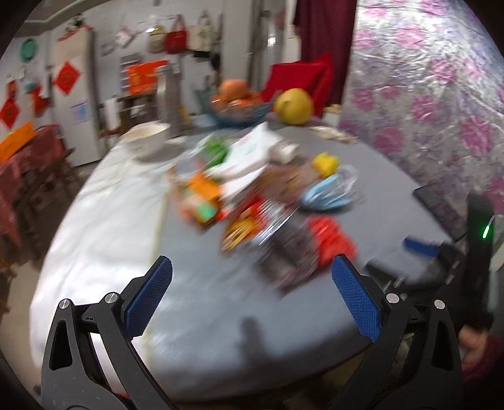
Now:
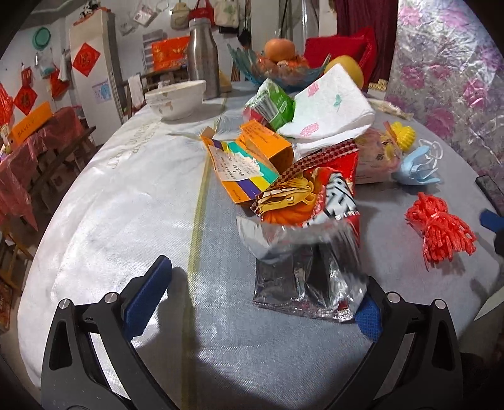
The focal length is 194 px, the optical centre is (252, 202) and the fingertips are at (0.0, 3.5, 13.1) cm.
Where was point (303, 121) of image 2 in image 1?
[228, 168]
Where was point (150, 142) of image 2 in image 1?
[127, 180]
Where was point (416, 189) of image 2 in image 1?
[329, 212]
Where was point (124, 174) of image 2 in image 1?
[108, 206]
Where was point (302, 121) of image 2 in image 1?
[227, 168]
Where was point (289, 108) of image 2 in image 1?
[222, 156]
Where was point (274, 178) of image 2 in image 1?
[209, 212]
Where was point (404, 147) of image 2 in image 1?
[328, 173]
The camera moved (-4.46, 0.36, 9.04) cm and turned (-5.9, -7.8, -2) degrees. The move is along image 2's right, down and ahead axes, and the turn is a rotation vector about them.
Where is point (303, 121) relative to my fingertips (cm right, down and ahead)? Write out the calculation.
In image 1: (228, 168)
Lens distortion: too large to triangulate
Depth ≈ 17.1 cm
Right of the camera ≈ 5.0 cm
Down from the camera ≈ -7.8 cm
From the fingertips = (right, down, depth) - fingertips = (5.0, -7.8, 17.1) - (0.0, 3.5, 13.1) = (5.0, -11.3, 4.0) cm
Is that point where the fingertips would close? no
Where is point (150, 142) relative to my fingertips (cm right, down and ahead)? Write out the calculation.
In image 1: (127, 180)
Lens distortion: too large to triangulate
Depth ≈ 24.3 cm
Right of the camera ≈ -14.7 cm
Down from the camera ≈ -8.7 cm
From the fingertips = (right, down, depth) - fingertips = (-14.7, -8.7, 24.3) - (0.0, 3.5, 13.1) = (-14.7, -12.2, 11.2) cm
Is that point where the fingertips would close? no
